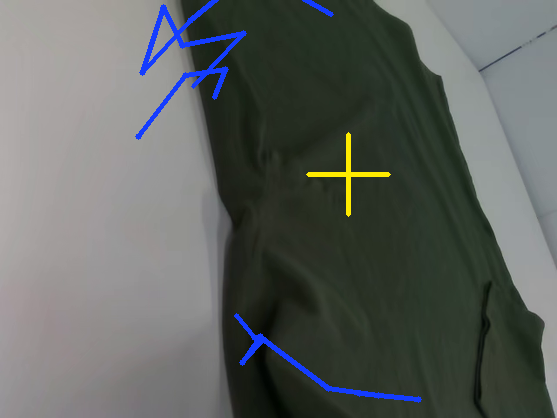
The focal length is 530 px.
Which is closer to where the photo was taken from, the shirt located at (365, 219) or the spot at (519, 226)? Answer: The shirt located at (365, 219).
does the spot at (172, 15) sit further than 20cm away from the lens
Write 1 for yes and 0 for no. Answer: 1
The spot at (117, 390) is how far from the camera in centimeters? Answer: 19.1cm.
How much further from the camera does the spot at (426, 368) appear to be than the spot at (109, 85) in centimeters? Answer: 12.9cm.
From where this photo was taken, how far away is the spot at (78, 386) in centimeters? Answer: 18.1cm.
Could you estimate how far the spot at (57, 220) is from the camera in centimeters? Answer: 20.2cm.
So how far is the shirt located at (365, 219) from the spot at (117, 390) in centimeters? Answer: 25.9cm.
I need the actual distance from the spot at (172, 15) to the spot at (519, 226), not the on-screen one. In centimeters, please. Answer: 71.4cm.
